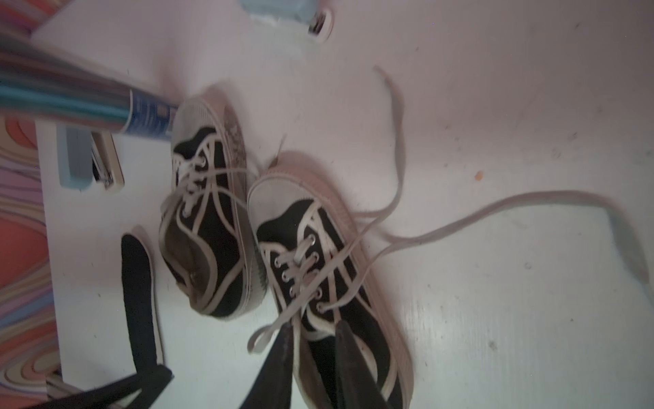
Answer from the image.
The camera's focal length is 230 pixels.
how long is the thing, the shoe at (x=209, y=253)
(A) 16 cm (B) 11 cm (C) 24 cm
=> C
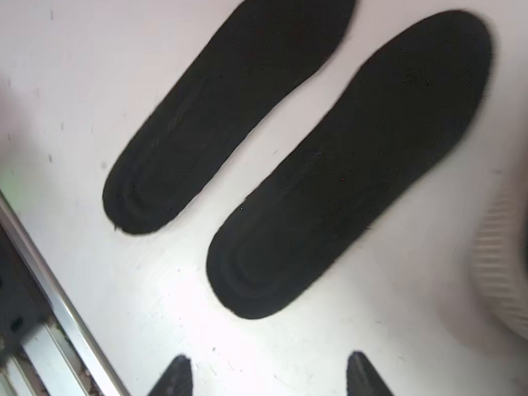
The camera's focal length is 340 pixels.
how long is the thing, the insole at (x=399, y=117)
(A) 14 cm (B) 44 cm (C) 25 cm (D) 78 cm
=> C
